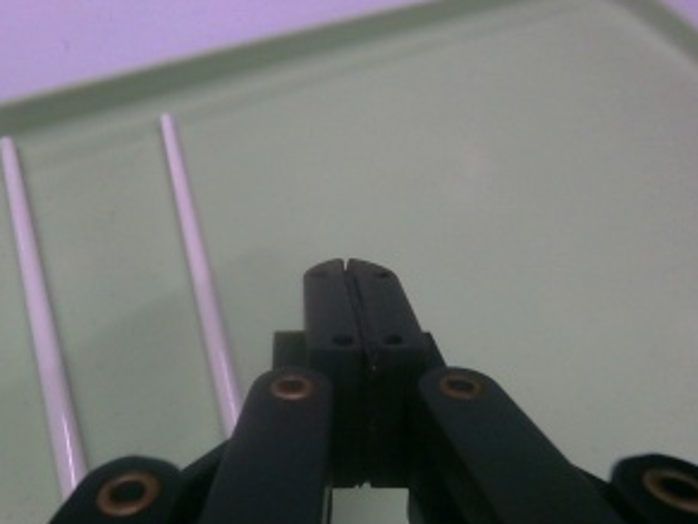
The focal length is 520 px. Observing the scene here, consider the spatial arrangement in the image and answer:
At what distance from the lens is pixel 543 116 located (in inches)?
9.17

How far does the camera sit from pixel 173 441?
119 millimetres

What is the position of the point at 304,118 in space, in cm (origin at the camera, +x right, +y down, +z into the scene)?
(-1.7, -5.2, 18.9)

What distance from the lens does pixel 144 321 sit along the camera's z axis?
132 mm

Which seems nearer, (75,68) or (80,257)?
(80,257)

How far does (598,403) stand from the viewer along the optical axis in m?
0.162

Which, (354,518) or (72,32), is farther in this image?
(72,32)

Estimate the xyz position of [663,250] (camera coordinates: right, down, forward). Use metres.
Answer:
(0.119, -0.004, 0.210)

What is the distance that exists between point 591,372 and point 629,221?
75 mm

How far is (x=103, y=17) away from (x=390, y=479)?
19.8 cm

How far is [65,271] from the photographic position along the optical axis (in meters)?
0.132

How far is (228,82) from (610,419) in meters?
0.167

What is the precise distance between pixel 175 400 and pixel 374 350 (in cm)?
7.1

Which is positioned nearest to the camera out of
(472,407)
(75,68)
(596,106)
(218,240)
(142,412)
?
(472,407)

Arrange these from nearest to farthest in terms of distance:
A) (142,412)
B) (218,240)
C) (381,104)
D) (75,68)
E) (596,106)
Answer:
(142,412) → (218,240) → (75,68) → (381,104) → (596,106)

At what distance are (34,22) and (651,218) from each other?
9.75 inches

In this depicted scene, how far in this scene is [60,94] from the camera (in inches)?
5.94

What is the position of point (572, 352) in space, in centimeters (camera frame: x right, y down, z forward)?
(6.9, 2.9, 16.9)

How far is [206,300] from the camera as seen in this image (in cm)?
14.0

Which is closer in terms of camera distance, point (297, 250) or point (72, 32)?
point (297, 250)

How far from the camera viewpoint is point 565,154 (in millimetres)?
223

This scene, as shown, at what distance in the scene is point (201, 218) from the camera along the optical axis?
154mm

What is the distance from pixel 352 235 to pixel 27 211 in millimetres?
96
